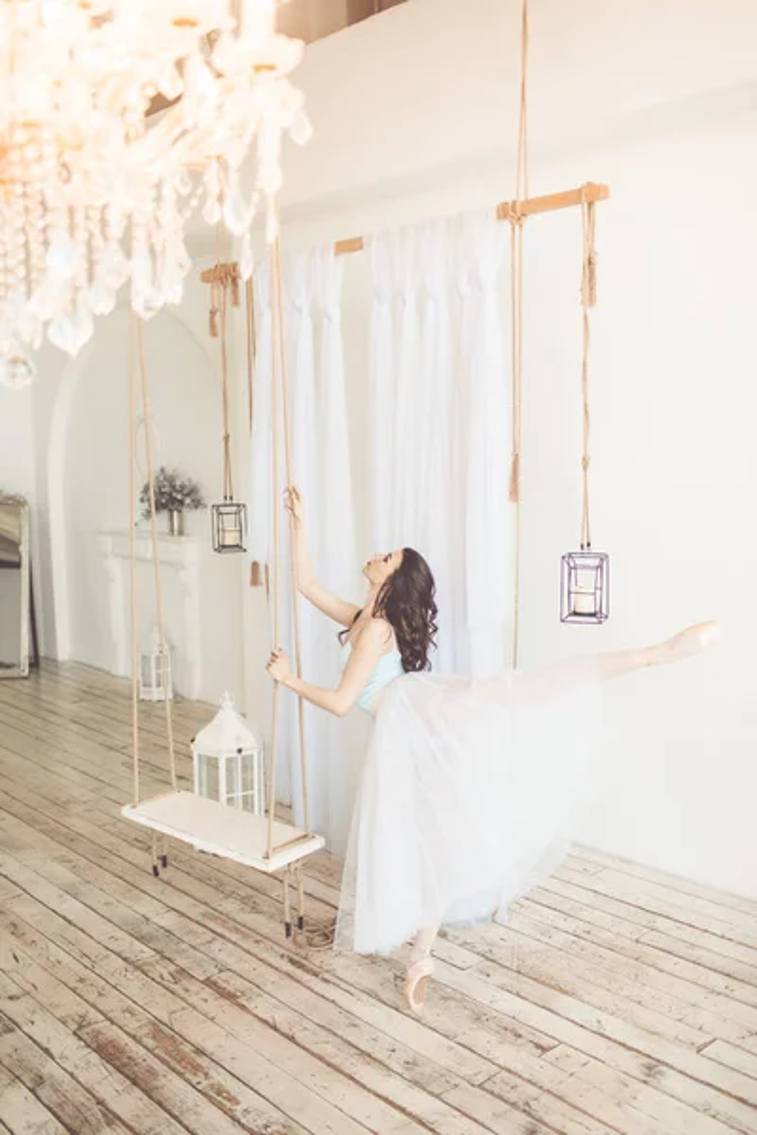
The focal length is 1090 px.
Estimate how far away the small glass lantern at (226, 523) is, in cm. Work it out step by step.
Endpoints: (228, 500), (228, 553)
True size ≈ 24.2 cm
Size in pixels = 553 - 500 = 53 px
Distance from the camera = focal length * true size / size in pixels = 1090 * 24.2 / 53 = 497.7 cm
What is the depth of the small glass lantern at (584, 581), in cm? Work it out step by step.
Endpoints: (586, 548), (586, 624)
True size ≈ 25.2 cm
Size in pixels = 624 - 548 = 76 px
Distance from the camera = focal length * true size / size in pixels = 1090 * 25.2 / 76 = 361.4 cm
